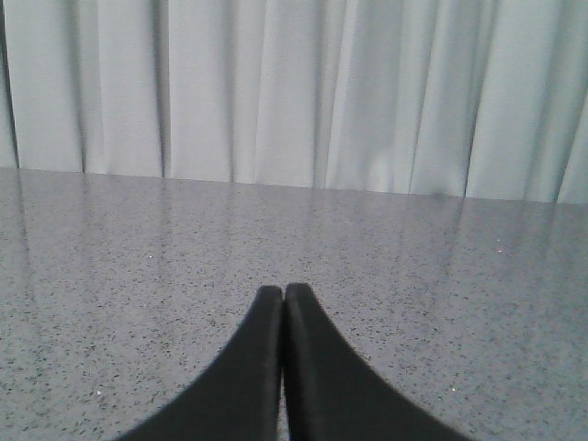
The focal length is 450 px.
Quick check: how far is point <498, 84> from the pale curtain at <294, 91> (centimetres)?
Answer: My estimate is 32.2 centimetres.
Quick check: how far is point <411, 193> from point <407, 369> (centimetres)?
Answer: My estimate is 49.1 centimetres.
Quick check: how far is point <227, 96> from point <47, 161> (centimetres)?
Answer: My estimate is 32.7 centimetres.
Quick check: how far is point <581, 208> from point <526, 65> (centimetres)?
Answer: My estimate is 25.0 centimetres.
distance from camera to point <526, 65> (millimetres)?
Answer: Somewhere near 712 millimetres.
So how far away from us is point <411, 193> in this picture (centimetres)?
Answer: It's 77.3 centimetres away.
